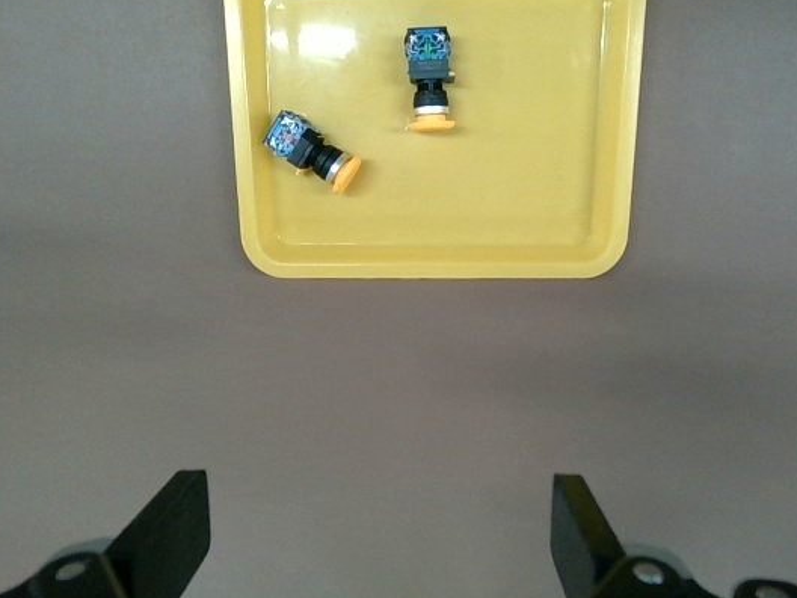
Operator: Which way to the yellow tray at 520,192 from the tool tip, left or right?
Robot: Right.
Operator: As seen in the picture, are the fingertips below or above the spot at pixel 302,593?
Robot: Above.
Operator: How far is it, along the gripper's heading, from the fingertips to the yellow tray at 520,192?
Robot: 14.5in.
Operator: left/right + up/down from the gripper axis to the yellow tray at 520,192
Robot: Right by 3.9in, then up by 3.6in.
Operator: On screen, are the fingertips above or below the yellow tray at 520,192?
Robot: Below.
